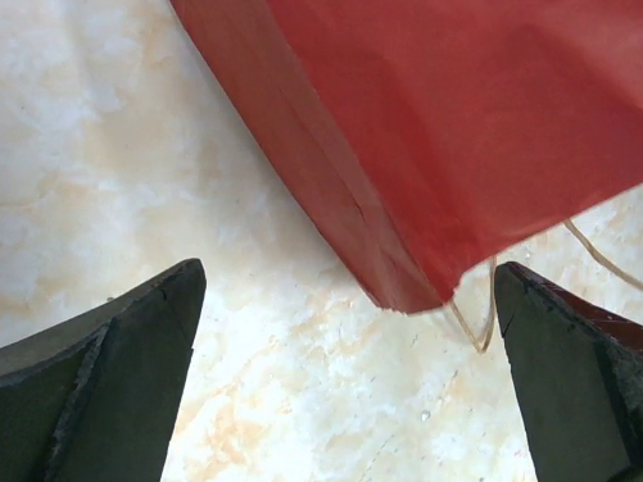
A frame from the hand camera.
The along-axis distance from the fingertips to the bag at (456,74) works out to 3.9 inches.
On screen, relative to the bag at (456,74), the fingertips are lower.
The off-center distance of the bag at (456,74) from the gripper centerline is 1.8 inches to the right.
